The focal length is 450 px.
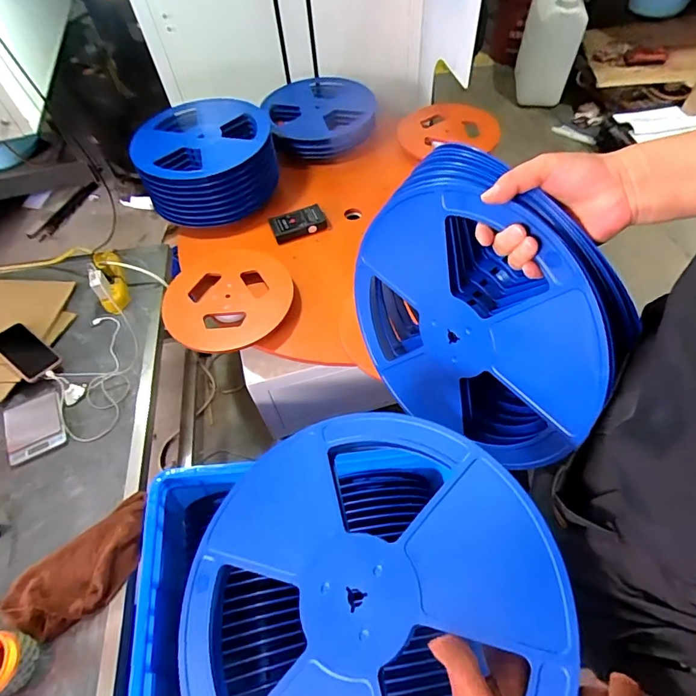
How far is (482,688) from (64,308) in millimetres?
1131

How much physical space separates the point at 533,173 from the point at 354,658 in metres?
0.412

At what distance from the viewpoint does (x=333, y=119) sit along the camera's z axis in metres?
1.244

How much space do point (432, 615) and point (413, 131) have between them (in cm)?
125.6

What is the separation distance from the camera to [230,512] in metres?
0.440

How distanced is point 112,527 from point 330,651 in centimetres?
58.9

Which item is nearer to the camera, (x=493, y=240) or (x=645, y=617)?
(x=645, y=617)

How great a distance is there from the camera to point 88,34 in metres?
1.761

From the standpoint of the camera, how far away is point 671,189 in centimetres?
34.3

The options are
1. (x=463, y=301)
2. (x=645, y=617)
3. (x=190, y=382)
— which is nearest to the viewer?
(x=645, y=617)

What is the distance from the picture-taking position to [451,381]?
534 mm

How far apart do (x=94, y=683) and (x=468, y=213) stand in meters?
0.831

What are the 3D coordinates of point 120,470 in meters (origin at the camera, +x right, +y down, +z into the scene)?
(-0.439, 0.237, 0.868)

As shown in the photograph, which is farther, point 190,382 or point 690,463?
point 190,382

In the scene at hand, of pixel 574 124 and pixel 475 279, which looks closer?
pixel 475 279

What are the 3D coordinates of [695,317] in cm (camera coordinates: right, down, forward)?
(19.0, -1.7, 24.5)

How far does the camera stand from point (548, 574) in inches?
13.58

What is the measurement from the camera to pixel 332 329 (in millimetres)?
947

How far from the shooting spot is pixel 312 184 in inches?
49.33

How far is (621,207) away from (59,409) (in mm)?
1013

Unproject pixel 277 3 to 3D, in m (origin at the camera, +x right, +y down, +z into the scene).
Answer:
(-0.236, -1.150, 1.500)

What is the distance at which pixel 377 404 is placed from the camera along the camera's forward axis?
1.197m

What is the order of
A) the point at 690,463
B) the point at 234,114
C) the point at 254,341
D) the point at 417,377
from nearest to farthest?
1. the point at 690,463
2. the point at 417,377
3. the point at 254,341
4. the point at 234,114
